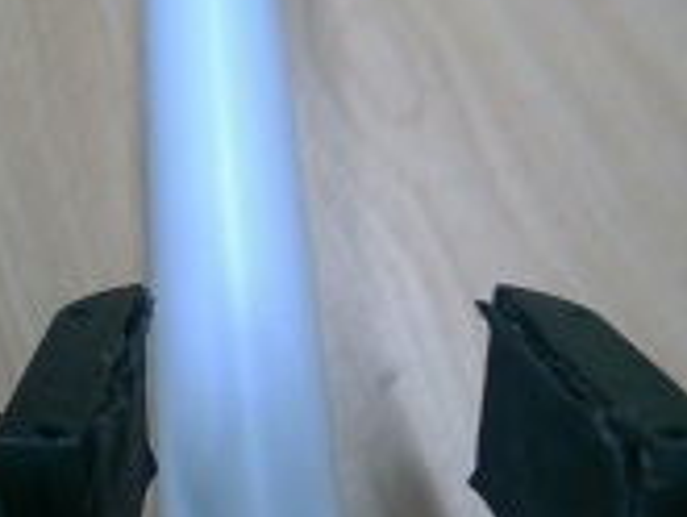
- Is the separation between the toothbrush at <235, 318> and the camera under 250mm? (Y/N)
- Y
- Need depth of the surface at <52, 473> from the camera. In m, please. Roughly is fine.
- It's roughly 0.07m from the lens.
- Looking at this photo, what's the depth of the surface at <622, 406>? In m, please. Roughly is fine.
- I'd say 0.08m.
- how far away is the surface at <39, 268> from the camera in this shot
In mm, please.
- Depth: 149mm.
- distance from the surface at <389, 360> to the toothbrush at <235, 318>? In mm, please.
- I get 31mm.
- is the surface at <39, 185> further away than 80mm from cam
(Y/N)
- Y
